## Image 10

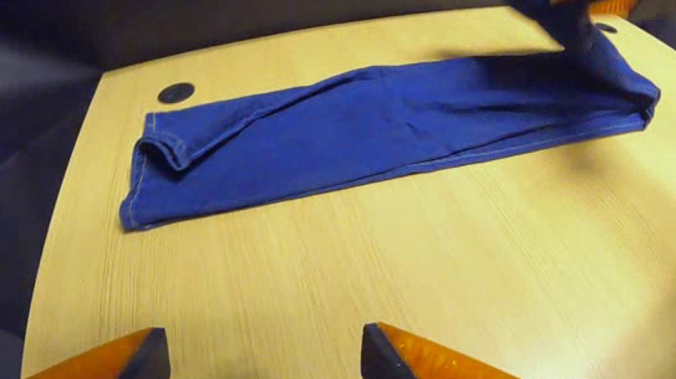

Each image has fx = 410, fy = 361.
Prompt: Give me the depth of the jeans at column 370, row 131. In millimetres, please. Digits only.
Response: 419

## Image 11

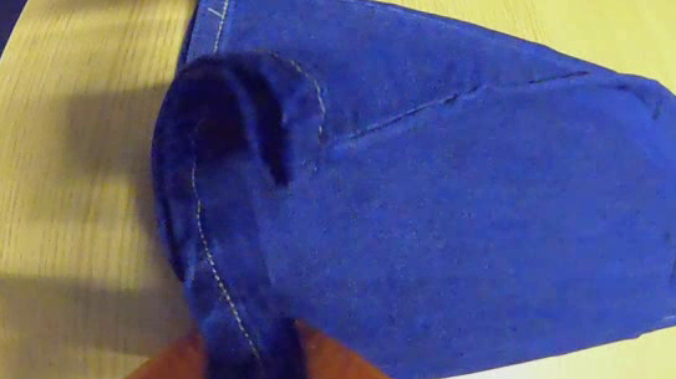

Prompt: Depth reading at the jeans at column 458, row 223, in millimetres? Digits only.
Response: 171

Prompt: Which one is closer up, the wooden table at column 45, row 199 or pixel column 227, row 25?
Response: wooden table at column 45, row 199

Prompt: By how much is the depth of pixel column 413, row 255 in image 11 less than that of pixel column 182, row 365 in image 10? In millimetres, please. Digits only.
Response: 87

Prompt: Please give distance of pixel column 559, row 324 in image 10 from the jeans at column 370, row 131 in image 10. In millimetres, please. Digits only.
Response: 286

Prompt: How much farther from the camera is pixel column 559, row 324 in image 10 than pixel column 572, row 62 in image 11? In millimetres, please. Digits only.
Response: 56

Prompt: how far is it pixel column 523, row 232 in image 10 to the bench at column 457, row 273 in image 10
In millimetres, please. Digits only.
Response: 78

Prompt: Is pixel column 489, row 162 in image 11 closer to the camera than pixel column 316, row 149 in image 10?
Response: yes

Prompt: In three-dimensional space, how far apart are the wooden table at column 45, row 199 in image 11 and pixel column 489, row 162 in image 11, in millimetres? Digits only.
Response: 206

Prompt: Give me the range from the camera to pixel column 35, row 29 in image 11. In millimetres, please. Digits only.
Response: 151

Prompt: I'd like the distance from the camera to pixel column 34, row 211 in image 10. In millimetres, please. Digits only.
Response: 437

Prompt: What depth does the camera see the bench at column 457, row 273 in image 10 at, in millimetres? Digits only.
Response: 304

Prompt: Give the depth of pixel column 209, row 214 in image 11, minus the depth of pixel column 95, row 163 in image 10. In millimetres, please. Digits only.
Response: -243

